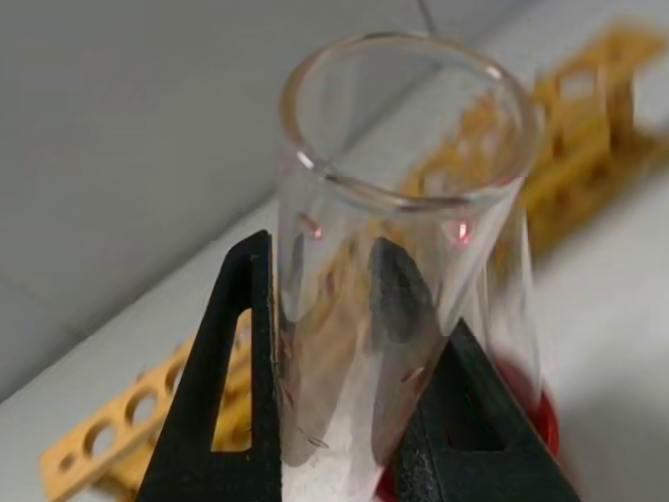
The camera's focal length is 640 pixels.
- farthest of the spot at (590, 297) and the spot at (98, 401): spot at (98, 401)
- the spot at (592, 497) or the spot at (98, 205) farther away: spot at (98, 205)
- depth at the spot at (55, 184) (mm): 476
